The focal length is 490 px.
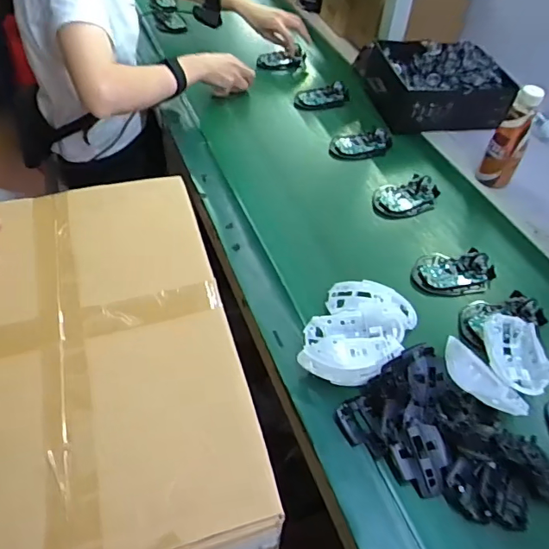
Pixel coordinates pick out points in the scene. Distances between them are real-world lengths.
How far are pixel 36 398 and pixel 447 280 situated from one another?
0.519 m

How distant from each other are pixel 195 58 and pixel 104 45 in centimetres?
19.3

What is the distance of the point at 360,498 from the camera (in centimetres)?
47.0

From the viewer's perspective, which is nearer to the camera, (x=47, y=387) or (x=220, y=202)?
(x=47, y=387)

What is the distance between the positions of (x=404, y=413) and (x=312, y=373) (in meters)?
0.107

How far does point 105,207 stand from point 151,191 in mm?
66

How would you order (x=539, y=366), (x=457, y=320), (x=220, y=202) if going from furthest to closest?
1. (x=220, y=202)
2. (x=457, y=320)
3. (x=539, y=366)

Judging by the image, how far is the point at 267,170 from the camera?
2.835 feet

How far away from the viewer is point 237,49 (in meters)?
1.122

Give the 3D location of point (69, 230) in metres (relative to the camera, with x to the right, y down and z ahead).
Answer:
(-0.265, -0.056, 0.644)

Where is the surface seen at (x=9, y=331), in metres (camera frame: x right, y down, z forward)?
(-0.286, 0.061, 0.540)

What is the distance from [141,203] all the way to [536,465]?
0.566 m

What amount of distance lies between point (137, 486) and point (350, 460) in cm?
20.6

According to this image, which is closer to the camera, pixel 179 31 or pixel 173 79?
pixel 173 79

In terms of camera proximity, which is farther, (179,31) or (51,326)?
(179,31)

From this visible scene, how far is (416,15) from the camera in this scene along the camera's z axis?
1304mm

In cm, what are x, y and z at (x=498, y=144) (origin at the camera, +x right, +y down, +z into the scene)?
(38.7, -22.4, 84.3)

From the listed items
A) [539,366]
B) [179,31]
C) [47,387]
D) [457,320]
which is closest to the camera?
[47,387]

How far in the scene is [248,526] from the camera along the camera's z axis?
41.9cm

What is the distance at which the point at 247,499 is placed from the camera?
0.433 metres

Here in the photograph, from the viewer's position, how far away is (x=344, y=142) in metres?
0.900

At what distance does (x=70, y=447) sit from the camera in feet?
1.492

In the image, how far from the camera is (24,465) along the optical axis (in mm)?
445
